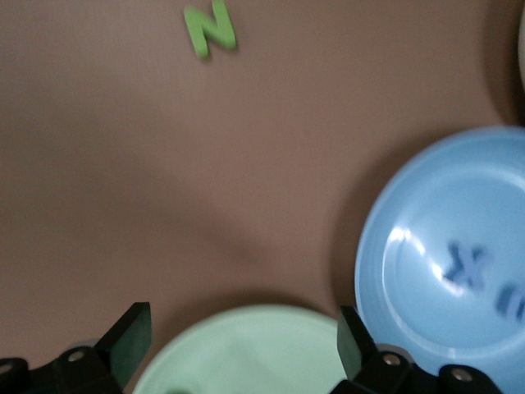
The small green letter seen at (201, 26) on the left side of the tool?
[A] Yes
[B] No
[A]

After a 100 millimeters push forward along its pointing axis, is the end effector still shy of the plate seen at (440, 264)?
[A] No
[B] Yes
[A]

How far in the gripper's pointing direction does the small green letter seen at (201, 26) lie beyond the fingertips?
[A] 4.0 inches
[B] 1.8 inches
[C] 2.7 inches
[C]

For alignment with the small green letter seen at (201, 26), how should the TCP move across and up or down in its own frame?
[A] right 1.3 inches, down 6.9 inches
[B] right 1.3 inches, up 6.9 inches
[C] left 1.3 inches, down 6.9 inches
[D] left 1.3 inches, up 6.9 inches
[D]

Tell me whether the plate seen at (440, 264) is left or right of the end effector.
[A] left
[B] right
[B]

